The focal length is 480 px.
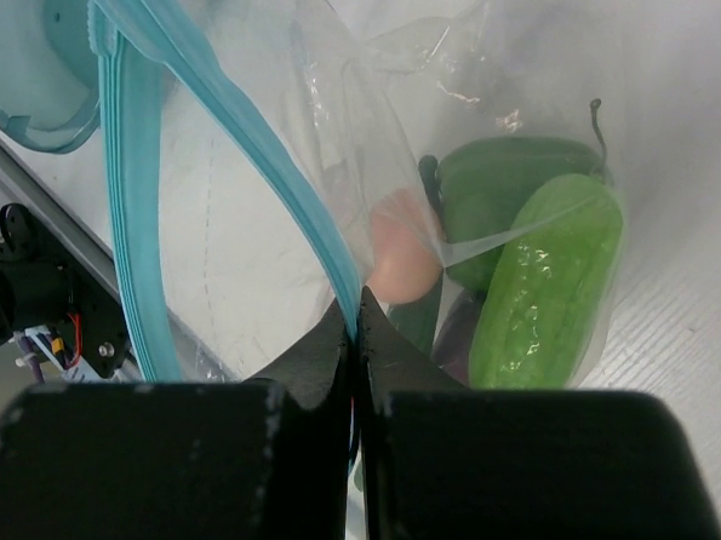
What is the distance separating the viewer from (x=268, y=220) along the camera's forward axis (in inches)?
14.94

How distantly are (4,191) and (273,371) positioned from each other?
21.26 inches

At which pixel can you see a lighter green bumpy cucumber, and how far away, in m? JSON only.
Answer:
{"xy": [544, 292], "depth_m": 0.236}

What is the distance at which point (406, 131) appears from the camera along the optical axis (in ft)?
1.03

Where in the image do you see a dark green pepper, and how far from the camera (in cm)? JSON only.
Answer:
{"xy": [508, 172], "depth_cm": 28.7}

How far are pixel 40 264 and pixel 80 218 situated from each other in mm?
55

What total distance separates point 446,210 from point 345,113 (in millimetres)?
101

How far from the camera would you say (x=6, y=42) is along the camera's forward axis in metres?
0.40

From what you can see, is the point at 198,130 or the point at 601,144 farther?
the point at 198,130

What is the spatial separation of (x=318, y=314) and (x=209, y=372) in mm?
129

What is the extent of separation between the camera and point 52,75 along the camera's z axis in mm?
387

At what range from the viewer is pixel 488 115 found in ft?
0.95

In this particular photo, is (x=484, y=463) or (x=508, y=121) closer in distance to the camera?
(x=484, y=463)

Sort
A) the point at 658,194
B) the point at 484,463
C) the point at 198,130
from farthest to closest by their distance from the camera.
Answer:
1. the point at 198,130
2. the point at 658,194
3. the point at 484,463

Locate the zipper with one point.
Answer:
(136,178)

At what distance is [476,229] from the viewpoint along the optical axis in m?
0.28

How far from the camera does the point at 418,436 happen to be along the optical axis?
3.2cm

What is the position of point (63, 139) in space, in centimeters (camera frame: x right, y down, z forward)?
(-20.2, -8.8, 30.7)

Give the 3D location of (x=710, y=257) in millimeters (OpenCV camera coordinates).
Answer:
(192, -7, 254)

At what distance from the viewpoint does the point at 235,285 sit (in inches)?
15.76
